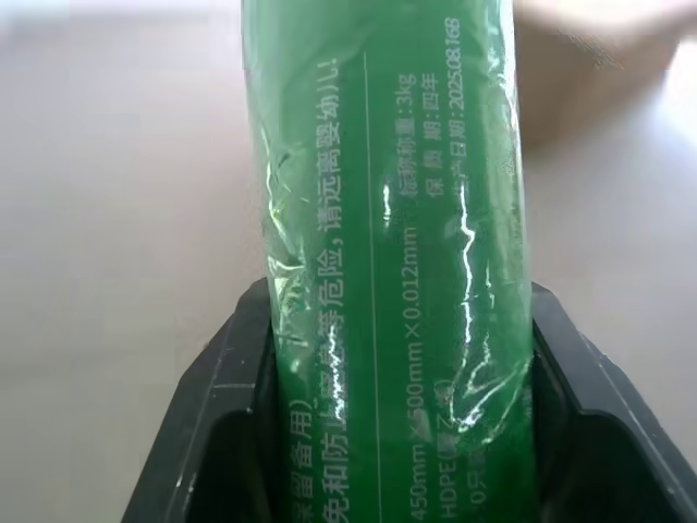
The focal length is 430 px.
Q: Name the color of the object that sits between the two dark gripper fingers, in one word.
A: Green
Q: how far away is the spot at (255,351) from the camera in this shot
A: 6.3cm
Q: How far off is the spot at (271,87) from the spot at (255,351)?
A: 4.0cm
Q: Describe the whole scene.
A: A green roll in shiny clear plastic, printed with white Chinese text and some numbers, stands out in the middle of the view between two dark gripper fingers. Behind it is a blurry, pale grey-beige surface, with a brownish object out of focus at the upper right.
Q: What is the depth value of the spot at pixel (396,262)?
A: 5.9cm
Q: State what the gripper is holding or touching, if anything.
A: A plastic-wrapped roll with printed text
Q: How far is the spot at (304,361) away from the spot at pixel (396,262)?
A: 1.9cm
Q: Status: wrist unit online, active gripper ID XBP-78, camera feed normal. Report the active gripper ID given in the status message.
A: The active gripper ID is XBP-78.
